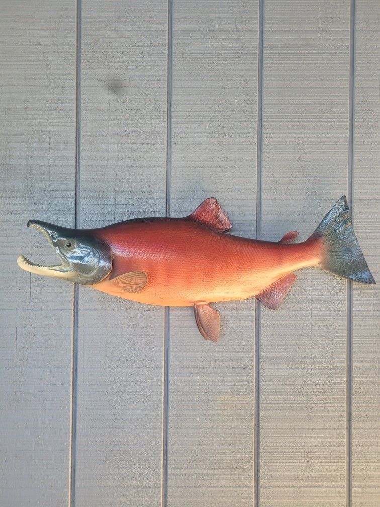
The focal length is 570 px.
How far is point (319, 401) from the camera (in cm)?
132.3
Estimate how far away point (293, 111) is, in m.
1.335
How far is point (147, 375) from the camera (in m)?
1.316
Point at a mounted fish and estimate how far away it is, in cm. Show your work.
Location: (197, 259)
Edge pixels: (17, 261), (364, 259)
Span in pixels = √((364 - 17)² + (261 - 259)²) = 347 px
Real span ≈ 76.0 cm
Depth = focal length × real span / span in pixels = 570 × 76.0 / 347 = 124.8 cm
